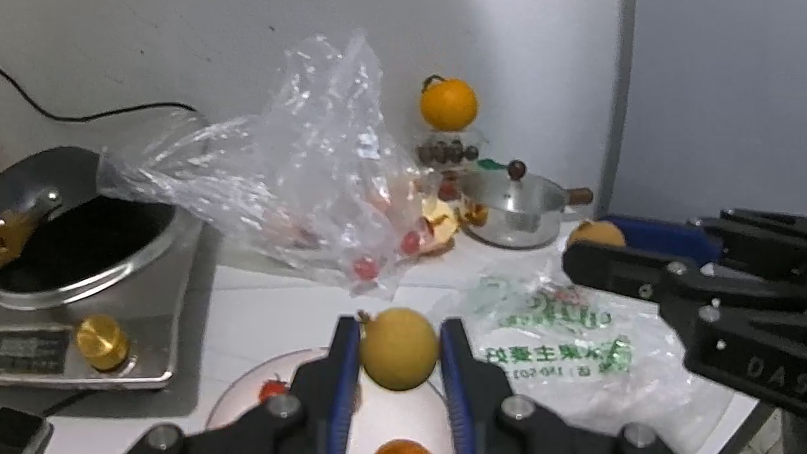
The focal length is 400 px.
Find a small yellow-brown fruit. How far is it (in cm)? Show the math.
Position in the image: (398, 346)
Edge pixels: (397, 307), (400, 390)
Size in pixels = sqrt((400 - 397)^2 + (390 - 307)^2) = 83 px
True size: about 2.4 cm
Depth = focal length * true size / size in pixels = 400 * 2.4 / 83 = 11.6 cm
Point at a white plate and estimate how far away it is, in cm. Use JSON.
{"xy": [416, 415], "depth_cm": 28.4}
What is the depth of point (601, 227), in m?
0.158
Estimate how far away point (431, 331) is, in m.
0.117
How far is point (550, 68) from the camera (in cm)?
81.5
